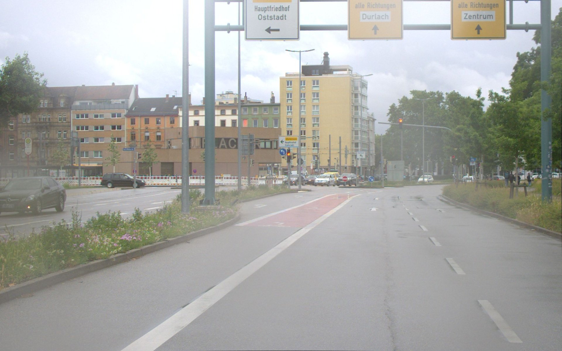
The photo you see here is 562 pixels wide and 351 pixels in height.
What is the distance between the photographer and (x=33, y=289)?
436 inches

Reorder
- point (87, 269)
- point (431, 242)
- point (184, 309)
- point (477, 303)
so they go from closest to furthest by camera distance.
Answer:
point (184, 309)
point (477, 303)
point (87, 269)
point (431, 242)

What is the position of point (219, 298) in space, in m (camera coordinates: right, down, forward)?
(-0.66, 1.41, 11.22)

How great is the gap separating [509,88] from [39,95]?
41517mm

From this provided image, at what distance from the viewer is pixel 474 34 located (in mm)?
31649

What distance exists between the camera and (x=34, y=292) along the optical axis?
11.1 meters

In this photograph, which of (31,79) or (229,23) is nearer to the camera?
(229,23)

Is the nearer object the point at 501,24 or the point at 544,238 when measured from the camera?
the point at 544,238

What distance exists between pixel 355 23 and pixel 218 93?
488 cm

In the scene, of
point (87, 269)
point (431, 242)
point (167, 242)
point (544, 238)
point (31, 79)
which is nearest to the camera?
point (87, 269)

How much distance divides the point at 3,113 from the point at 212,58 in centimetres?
4254

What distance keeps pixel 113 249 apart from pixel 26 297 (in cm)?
388

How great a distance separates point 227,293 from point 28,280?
2267 millimetres

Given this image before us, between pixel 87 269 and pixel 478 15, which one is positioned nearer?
pixel 87 269

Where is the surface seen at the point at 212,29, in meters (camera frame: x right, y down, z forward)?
(-2.12, -4.52, 31.96)

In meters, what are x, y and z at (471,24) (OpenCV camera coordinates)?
(6.06, -4.61, 31.63)

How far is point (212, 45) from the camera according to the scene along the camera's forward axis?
31946 mm

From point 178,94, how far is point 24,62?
42494mm

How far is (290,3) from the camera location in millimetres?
31846

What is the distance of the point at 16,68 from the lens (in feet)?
233

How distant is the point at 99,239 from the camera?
51.1ft

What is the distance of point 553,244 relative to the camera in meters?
21.6

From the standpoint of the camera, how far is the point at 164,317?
981 cm
